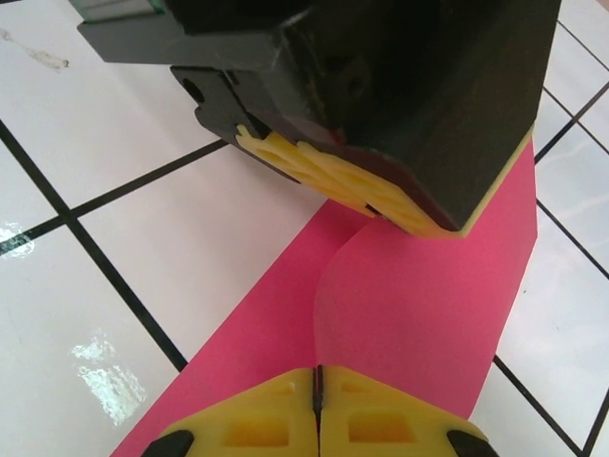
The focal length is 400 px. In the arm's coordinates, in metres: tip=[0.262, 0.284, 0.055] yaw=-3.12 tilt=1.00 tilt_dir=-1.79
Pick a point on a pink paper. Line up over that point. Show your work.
Pink paper: at (412, 311)
Where the gripper would land: (271, 411)
Error right in the picture ≈ 0.052 m
Error up in the picture ≈ 0.037 m
Picture right, in the arm's axes = (cos(yaw), sin(yaw)) = (cos(-3.12), sin(-3.12)) = (-1.000, -0.022)
Picture up, in the arm's axes = (-sin(yaw), cos(yaw)) = (0.022, -1.000)
Move = error right · picture right + error up · picture up = 0.052 · (-1.000, -0.022) + 0.037 · (0.022, -1.000) = (-0.051, -0.038) m
New position = tip + move = (0.262, 0.284) + (-0.051, -0.038) = (0.211, 0.246) m
Length of the move = √((-0.051)² + (-0.038)²) = 0.064 m
Lined up before the move (within 0.02 m)? 0.064 ≥ 0.02, so no
